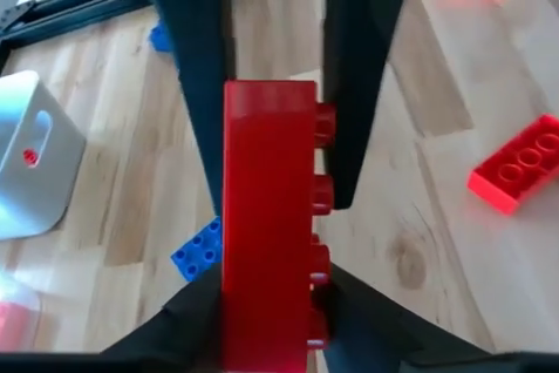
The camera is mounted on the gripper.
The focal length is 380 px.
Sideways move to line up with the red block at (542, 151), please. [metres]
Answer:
right 0.176 metres
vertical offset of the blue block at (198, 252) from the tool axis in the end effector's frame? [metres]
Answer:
down 0.064 metres
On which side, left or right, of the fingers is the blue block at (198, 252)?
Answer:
left
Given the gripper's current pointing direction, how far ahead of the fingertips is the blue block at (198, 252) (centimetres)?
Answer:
15.2 centimetres
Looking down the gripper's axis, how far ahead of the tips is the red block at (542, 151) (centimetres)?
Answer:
13.6 centimetres
